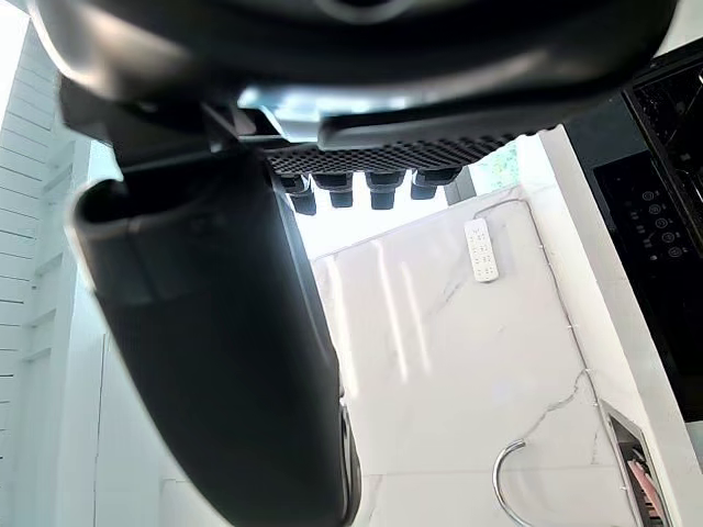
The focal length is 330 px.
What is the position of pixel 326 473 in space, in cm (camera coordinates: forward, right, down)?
(7.6, -0.8, 4.7)

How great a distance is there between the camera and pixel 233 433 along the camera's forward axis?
0.203 feet

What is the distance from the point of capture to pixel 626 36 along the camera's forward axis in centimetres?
4.6

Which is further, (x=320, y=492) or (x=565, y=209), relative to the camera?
(x=565, y=209)

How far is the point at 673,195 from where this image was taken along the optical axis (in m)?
0.53

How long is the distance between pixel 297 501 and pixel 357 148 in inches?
3.11

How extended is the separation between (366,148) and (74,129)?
0.166ft

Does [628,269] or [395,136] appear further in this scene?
[628,269]

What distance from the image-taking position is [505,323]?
1057 mm

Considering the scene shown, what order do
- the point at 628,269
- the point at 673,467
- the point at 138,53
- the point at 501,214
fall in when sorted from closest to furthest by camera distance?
the point at 138,53, the point at 673,467, the point at 628,269, the point at 501,214

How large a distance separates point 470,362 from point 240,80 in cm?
114.6

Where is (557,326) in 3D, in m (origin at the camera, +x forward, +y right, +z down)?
(0.991, 0.586, 0.175)

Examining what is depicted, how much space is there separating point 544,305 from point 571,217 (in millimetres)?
546

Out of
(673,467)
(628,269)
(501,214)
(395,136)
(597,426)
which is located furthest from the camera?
(501,214)

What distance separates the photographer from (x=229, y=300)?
54 mm

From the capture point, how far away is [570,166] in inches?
22.53

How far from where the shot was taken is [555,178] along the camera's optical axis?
0.58 meters

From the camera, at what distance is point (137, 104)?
4.9 cm

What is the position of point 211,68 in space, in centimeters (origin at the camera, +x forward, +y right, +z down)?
(4.5, -2.0, -2.7)

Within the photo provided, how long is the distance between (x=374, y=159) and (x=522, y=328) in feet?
3.59

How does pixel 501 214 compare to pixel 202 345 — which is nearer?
pixel 202 345

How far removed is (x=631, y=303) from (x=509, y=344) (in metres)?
0.58

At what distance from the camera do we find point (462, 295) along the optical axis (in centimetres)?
113.9
